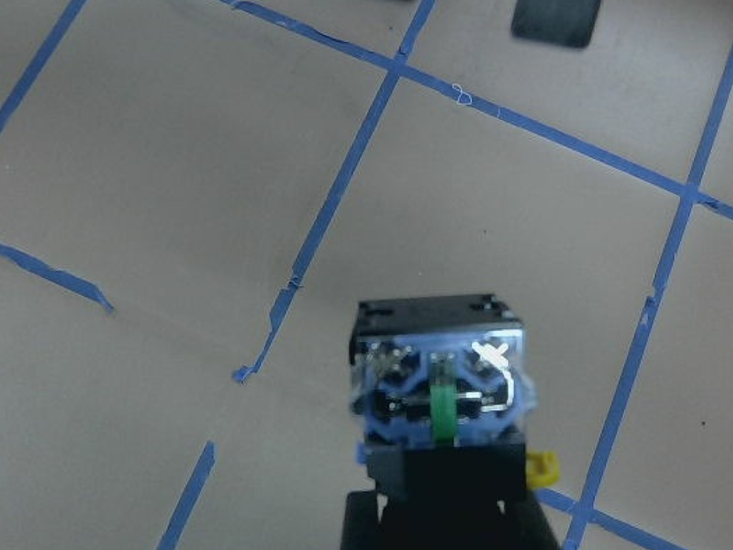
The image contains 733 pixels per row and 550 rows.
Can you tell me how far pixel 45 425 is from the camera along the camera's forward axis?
16.56 inches

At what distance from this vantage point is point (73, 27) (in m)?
0.50

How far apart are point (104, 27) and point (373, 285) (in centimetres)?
28.1

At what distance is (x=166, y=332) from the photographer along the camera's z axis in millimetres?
439

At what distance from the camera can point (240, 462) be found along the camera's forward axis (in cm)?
41.9

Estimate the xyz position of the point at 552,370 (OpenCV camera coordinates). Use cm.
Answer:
(12.9, 6.6, 44.2)

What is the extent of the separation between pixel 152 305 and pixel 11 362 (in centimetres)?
9.6

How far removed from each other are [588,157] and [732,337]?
167 millimetres

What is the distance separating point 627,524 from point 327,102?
36.3 centimetres

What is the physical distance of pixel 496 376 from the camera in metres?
0.12

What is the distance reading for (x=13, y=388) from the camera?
1.397ft

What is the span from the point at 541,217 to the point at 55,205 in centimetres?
34.4

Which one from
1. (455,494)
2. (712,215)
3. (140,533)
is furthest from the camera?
(712,215)

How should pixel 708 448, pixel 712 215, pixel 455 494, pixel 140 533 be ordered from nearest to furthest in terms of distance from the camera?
pixel 455 494 → pixel 140 533 → pixel 708 448 → pixel 712 215

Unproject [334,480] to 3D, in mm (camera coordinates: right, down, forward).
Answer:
(-21, 134, 418)

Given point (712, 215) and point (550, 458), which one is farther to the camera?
point (712, 215)

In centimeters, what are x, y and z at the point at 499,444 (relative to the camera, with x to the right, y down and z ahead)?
(2.5, 3.2, 12.2)

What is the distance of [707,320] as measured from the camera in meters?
0.46

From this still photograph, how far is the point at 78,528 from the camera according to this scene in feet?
1.33

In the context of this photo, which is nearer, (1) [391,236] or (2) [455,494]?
(2) [455,494]

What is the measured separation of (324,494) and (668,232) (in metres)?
0.31

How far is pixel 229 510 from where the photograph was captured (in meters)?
0.41

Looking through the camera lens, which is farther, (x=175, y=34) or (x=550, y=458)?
(x=175, y=34)
